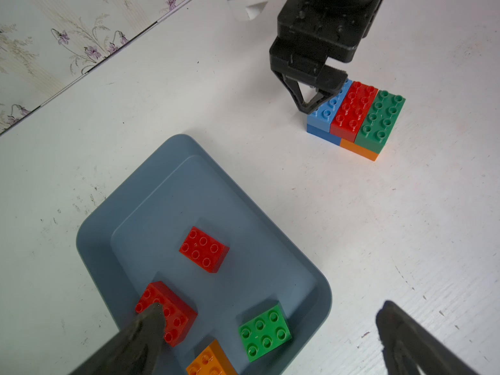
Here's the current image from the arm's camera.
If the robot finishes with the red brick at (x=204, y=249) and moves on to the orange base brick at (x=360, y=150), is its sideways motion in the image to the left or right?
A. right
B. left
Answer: A
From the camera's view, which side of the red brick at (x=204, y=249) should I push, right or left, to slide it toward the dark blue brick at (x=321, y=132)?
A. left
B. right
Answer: A
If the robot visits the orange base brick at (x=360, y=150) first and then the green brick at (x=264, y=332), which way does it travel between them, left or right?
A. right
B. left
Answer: B
